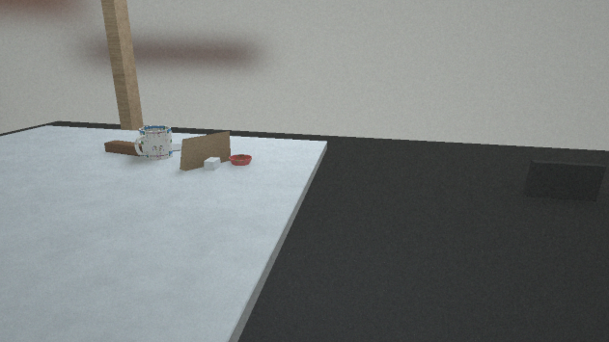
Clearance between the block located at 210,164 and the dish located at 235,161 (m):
0.03
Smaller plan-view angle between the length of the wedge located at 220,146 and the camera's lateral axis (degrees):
48
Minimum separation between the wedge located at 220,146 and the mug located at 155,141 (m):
0.11
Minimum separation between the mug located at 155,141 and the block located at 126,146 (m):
0.01
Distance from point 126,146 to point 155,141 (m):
0.13
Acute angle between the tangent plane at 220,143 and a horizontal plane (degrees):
90
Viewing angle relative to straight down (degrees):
73
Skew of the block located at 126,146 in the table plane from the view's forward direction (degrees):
70
